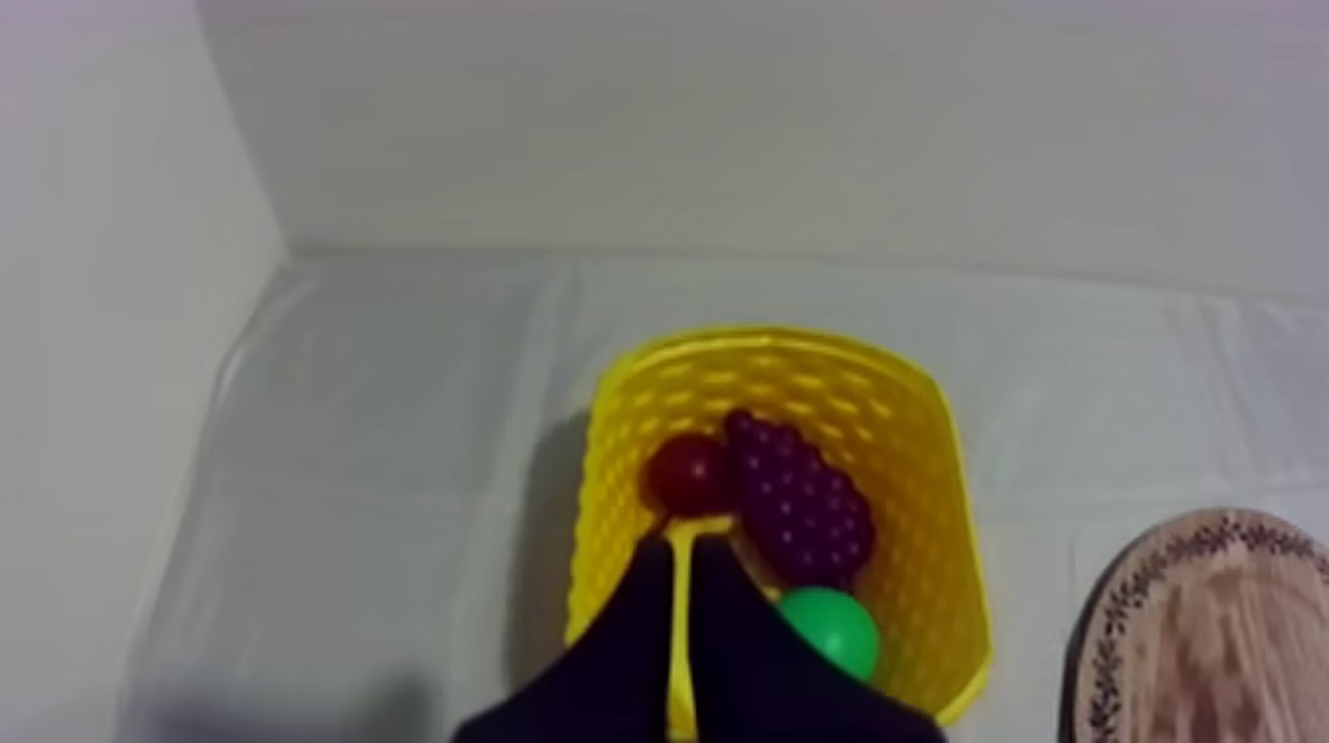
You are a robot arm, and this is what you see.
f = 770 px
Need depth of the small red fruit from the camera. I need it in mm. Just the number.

460

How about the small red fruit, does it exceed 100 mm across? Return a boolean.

False

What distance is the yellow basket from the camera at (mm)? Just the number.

410

